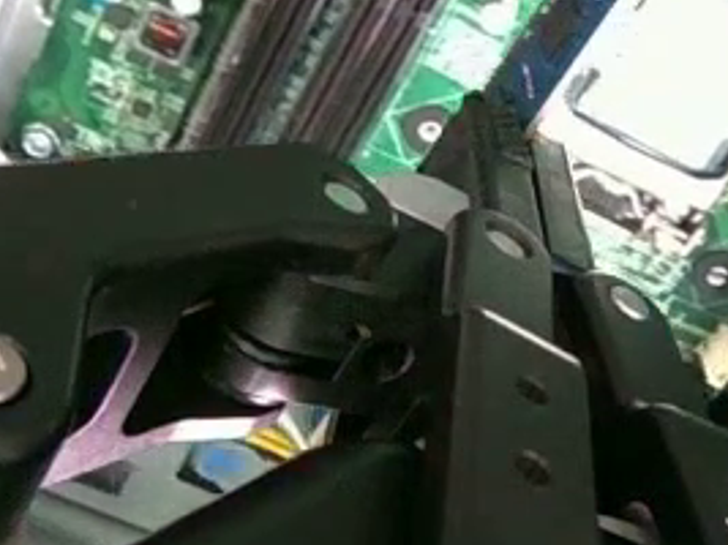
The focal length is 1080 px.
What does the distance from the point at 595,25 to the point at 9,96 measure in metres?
0.135

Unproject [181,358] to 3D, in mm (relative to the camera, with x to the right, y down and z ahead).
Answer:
(-18, 9, 111)

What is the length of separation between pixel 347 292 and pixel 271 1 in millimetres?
116

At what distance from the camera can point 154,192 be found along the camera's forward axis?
0.100m

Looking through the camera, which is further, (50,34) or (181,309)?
(50,34)

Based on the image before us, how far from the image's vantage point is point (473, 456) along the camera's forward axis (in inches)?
3.17

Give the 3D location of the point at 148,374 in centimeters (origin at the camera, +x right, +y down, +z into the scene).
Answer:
(-2.1, 1.0, 10.7)

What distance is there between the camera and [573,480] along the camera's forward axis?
8.3cm

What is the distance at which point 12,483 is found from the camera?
7.3 centimetres

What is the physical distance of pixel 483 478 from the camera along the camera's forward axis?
79 mm

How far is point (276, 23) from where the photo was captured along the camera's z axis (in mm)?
212

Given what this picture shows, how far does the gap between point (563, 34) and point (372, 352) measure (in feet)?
0.264

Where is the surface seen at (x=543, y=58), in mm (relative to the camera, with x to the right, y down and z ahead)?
(29, -34, 171)

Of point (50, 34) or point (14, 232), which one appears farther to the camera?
point (50, 34)

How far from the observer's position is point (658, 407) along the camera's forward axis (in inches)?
4.04

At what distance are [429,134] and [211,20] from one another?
0.051m

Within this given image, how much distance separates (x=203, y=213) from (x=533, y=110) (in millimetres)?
80

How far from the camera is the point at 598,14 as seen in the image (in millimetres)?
164

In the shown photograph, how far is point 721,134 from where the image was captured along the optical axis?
0.220 m

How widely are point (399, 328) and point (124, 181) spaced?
32 millimetres
